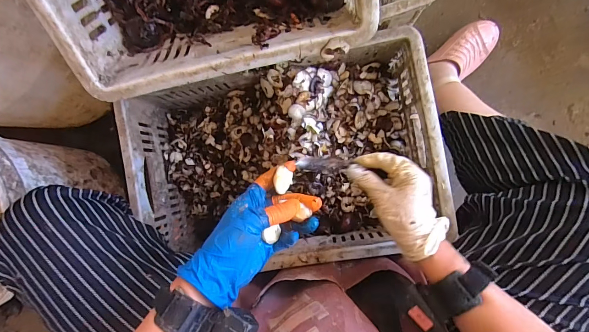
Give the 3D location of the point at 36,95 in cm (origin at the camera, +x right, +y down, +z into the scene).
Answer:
(-44.7, -12.2, 55.2)

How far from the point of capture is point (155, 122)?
590 millimetres

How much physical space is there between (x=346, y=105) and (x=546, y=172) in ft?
0.937

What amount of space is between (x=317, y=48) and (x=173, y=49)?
0.201m

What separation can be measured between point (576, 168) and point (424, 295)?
0.791 ft

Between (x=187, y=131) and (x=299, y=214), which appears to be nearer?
(x=299, y=214)

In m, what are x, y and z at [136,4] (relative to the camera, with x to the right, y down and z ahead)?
(-0.210, -0.215, 0.426)

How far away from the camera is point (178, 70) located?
376mm

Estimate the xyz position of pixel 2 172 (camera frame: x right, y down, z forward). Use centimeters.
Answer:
(-43.3, 0.9, 47.3)

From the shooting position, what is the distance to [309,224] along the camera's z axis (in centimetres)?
35.0

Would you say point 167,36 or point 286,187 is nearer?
point 286,187

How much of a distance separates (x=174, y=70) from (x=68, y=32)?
0.113 metres

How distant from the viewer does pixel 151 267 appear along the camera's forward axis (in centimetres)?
42.3

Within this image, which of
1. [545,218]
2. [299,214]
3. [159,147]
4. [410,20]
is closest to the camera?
[299,214]

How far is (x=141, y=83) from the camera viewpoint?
381 mm

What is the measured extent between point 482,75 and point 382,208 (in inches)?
21.04

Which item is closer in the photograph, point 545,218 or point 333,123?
point 545,218

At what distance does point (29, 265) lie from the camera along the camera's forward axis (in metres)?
0.373

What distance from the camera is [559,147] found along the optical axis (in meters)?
0.419

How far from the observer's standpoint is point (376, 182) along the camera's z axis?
38.6 centimetres

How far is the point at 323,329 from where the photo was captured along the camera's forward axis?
0.358 m

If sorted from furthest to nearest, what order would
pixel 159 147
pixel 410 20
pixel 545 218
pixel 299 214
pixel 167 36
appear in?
1. pixel 159 147
2. pixel 410 20
3. pixel 167 36
4. pixel 545 218
5. pixel 299 214

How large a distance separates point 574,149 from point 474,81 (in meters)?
0.363
